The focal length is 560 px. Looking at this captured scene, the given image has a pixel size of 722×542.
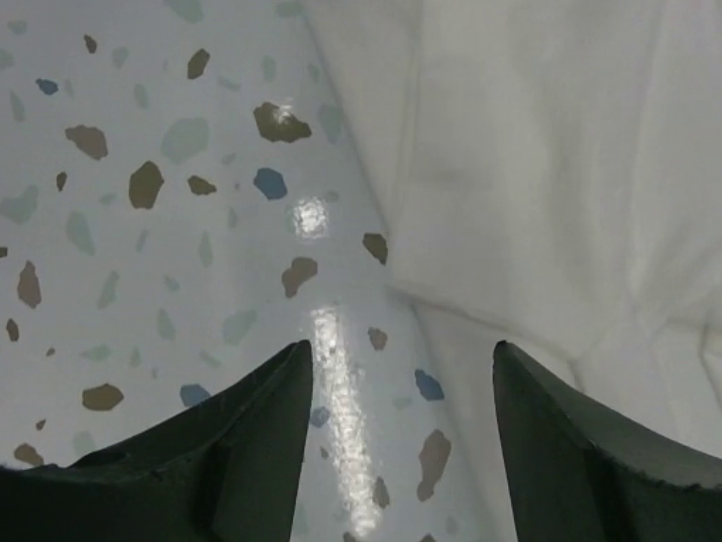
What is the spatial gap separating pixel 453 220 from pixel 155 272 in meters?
0.13

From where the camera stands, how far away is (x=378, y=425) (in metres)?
0.24

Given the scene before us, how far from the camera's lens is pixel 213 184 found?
0.25 meters

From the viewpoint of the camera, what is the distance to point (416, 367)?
0.761 ft

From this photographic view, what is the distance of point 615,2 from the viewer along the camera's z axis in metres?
0.21

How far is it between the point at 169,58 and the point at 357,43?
8.4cm

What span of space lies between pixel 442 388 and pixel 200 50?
7.05 inches

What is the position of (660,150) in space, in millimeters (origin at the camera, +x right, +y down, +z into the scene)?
(118, -48, 212)

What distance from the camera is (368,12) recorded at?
0.23 meters

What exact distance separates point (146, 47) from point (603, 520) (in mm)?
261

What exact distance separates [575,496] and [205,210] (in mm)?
208

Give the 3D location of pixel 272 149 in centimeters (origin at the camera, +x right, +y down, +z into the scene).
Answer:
(-3.7, -5.2, 24.4)

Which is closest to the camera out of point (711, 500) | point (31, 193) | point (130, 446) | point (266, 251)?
point (711, 500)

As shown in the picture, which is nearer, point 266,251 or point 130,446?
point 130,446

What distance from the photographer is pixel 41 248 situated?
26.6 centimetres

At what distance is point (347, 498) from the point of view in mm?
239

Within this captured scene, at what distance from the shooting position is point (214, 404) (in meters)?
0.10

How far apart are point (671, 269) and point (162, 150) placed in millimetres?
221

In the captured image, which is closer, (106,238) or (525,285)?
(525,285)

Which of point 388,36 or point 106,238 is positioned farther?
point 106,238

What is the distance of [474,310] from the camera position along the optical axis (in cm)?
22.7

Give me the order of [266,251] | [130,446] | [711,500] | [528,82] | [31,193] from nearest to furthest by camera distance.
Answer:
[711,500]
[130,446]
[528,82]
[266,251]
[31,193]

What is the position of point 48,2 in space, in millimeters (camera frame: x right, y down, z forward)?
(-140, -121, 264)
